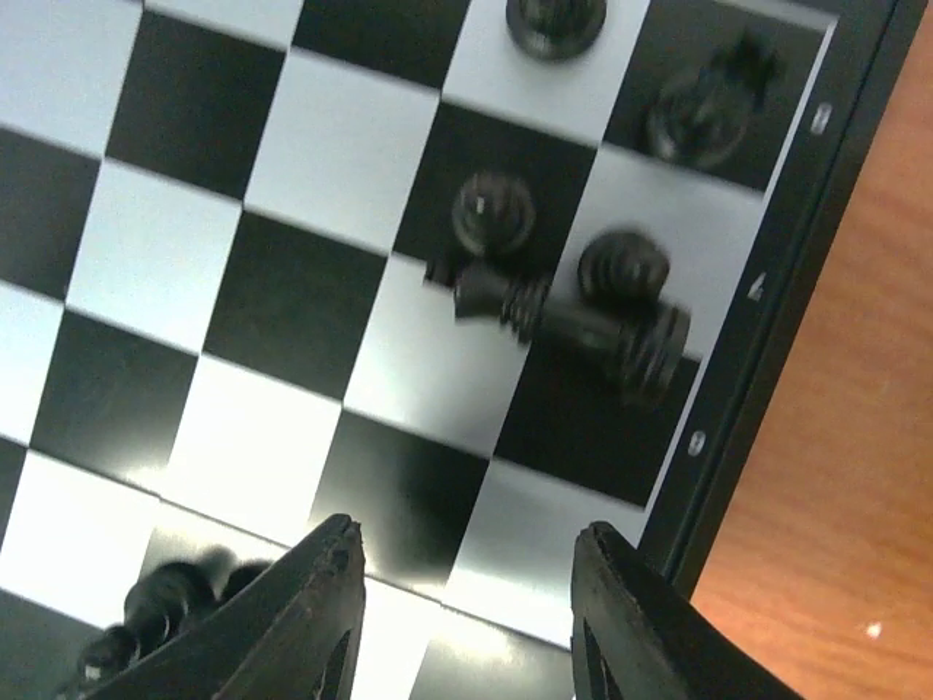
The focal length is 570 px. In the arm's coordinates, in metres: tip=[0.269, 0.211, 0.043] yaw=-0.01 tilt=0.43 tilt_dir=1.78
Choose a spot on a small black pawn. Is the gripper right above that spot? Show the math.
Small black pawn: pixel (551, 29)
Spot straight below the gripper: (484, 505)
Offset right in the image ≈ 0.013 m
Offset up in the image ≈ 0.088 m
Image right, in the arm's axes = (cos(yaw), sin(yaw)) = (cos(-0.01), sin(-0.01)) = (1.000, -0.010)
Image up, in the arm's axes = (-sin(yaw), cos(yaw)) = (0.010, 1.000)
Move = offset right × image right + offset up × image up = 0.013 × (1.000, -0.010) + 0.088 × (0.010, 1.000) = (0.014, 0.088) m
Target = tip + move = (0.269, 0.211) + (0.014, 0.088) = (0.283, 0.299) m
Length of the move = √(0.014² + 0.088²) = 0.089 m
Lined up (within 0.02 m)? 0.089 ≥ 0.02, so no
